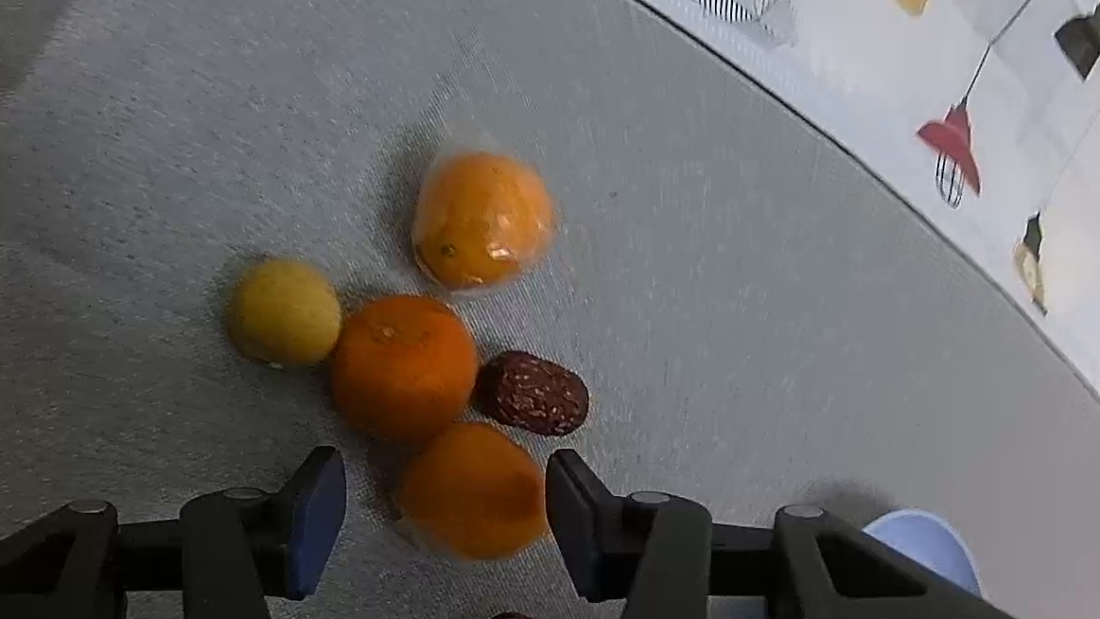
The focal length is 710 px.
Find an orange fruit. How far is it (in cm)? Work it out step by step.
Pixel: (404, 355)
Edge pixels: (404, 295), (404, 442)
Size in the image = 442 − 295 = 147 px
Actual size ≈ 3.6 cm
Depth = focal length × actual size ÷ size in the image = 710 × 3.6 ÷ 147 = 17.4 cm
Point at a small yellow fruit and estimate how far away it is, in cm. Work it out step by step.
Pixel: (283, 308)
Edge pixels: (231, 299), (339, 325)
Size in the image = √((339 − 231)² + (325 − 299)²) = 111 px
Actual size ≈ 2.7 cm
Depth = focal length × actual size ÷ size in the image = 710 × 2.7 ÷ 111 = 17.3 cm
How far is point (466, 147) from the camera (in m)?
0.23
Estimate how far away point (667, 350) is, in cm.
23.7
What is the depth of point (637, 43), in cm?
27.8
